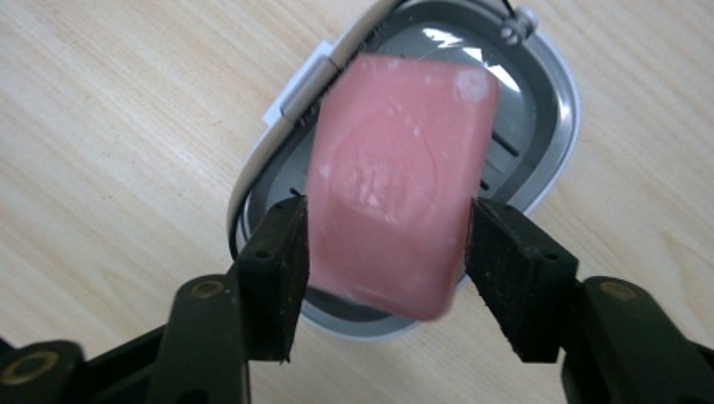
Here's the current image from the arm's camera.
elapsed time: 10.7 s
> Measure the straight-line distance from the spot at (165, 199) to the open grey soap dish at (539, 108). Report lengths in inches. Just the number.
7.2
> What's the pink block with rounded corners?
A bar of soap
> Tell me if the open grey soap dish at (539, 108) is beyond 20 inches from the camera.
no
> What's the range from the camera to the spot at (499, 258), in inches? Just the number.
3.3
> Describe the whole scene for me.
A black two-fingered gripper is positioned around a pink bar of soap. Behind the soap is an oval grey dish with slots in its base and a band along one side. The dish is on a light wood-grain surface.
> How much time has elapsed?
10.7 s have elapsed.
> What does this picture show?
It shows a pink bar of soap between black gripper fingers, over a grey soap dish on a pale wood-grain surface.
